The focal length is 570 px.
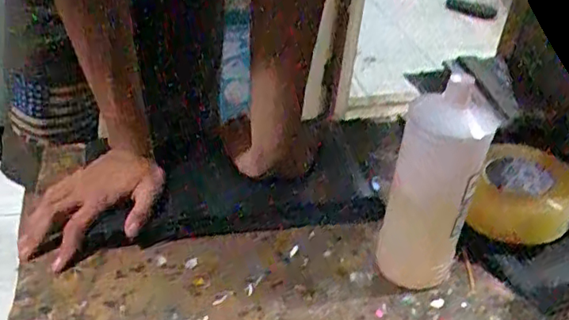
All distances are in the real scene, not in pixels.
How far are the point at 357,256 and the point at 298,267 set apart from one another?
7.1 centimetres

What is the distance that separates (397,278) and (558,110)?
0.305 metres

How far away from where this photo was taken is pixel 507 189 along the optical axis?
2.383 feet

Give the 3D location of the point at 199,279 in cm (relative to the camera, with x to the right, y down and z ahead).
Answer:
(-9.1, 12.7, 61.3)

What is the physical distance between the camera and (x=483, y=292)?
0.623 metres

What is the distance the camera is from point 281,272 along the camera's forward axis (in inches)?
24.89

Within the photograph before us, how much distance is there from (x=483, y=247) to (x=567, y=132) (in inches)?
7.63

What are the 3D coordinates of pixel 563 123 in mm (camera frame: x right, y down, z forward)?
(347, -46, 713)

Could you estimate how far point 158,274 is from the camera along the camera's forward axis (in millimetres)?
619

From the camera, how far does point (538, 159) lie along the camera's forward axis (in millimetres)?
717

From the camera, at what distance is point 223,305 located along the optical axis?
595 mm

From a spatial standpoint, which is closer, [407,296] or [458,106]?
[458,106]

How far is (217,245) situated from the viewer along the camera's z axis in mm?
635

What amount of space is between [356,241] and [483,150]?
0.665ft

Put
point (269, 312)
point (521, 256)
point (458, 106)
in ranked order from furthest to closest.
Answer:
1. point (521, 256)
2. point (269, 312)
3. point (458, 106)

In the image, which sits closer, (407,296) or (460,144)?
(460,144)

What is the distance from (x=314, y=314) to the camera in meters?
0.586

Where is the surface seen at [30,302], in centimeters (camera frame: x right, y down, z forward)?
(-25.7, 14.5, 58.1)

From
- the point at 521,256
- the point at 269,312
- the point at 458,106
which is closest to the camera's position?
the point at 458,106

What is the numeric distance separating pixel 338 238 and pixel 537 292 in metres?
0.226

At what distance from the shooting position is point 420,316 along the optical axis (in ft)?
1.969

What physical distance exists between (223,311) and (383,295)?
0.172 m

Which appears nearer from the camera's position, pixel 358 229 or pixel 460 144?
pixel 460 144
